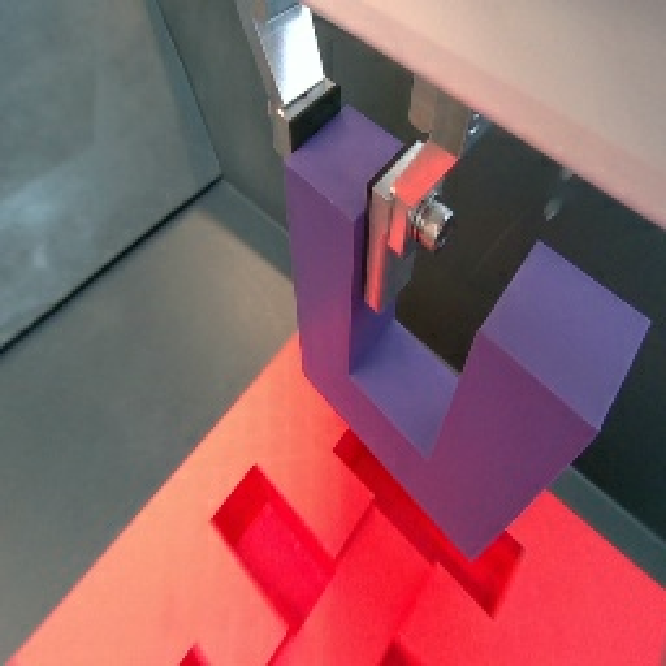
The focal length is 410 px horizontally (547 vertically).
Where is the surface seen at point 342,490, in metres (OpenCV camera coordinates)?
(0.009, 0.067, 0.228)

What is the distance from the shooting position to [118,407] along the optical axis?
32.3 cm

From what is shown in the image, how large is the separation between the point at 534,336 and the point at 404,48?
0.064 m

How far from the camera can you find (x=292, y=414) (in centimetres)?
25.2

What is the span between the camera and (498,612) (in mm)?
195

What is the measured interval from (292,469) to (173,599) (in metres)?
0.078

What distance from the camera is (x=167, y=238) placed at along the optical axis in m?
0.416

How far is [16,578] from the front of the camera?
26.4 centimetres

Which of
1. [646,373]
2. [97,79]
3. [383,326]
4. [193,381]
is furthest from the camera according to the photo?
[97,79]

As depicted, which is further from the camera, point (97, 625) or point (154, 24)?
point (154, 24)

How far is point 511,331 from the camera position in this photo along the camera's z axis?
0.106 m

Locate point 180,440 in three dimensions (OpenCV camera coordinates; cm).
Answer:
(-11.0, 6.2, 30.6)

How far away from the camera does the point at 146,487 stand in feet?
0.951

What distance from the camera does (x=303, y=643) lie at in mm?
200

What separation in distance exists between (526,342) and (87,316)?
1.248 feet

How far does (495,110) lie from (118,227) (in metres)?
0.410

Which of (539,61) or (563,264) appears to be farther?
(563,264)

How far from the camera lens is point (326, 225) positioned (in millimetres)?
134

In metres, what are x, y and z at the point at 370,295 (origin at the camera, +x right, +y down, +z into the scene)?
(0.016, -0.010, 0.147)

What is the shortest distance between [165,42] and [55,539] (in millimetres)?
377

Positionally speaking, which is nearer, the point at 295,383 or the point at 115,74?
the point at 295,383

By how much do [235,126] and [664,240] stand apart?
1.153ft

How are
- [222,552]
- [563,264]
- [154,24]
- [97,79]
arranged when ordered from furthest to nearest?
[154,24] > [97,79] > [222,552] > [563,264]
